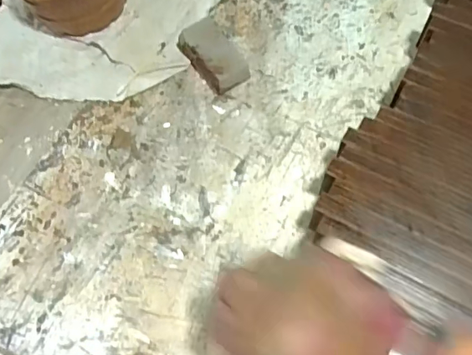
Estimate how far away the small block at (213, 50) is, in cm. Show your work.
Endpoints: (190, 25), (237, 85)
Physical size ≈ 7.1 cm
Apparent size = sqrt((237 - 190)^2 + (85 - 25)^2) = 76 px
Focal length ≈ 490 px
Depth = focal length * physical size / apparent size = 490 * 7.1 / 76 = 45.8 cm
